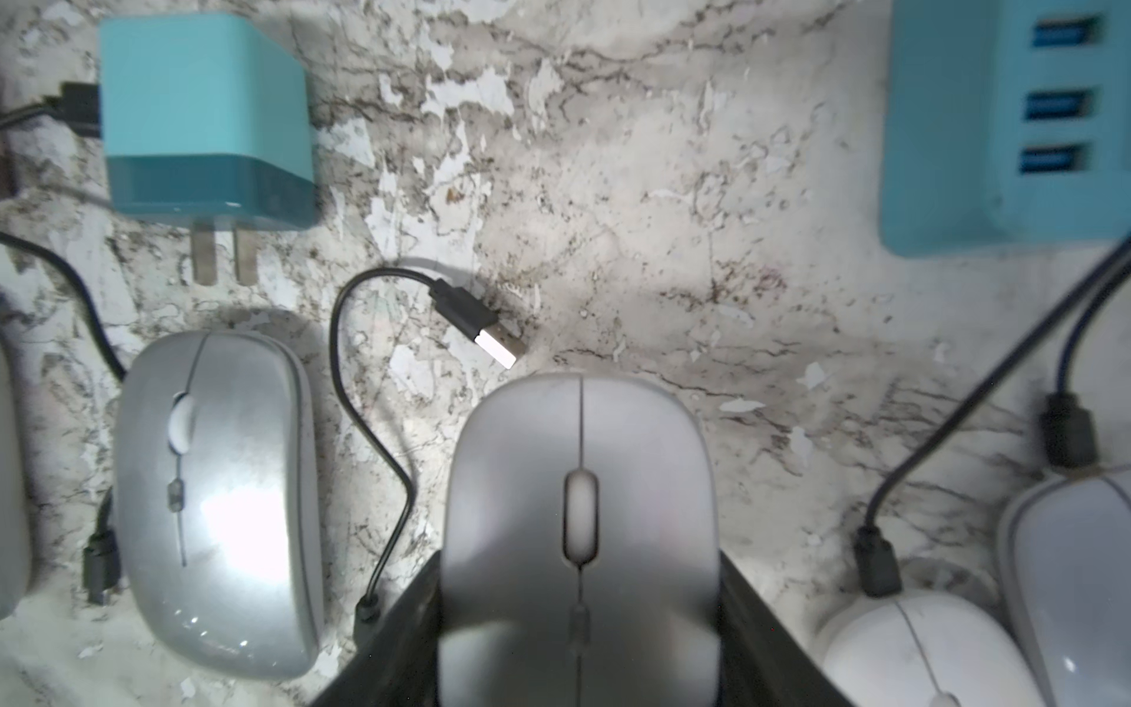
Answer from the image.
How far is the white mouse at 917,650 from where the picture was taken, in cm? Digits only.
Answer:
10.8
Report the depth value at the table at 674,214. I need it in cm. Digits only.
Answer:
11.5
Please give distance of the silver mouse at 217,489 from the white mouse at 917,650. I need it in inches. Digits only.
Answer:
7.8
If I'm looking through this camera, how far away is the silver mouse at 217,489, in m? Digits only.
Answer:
0.109
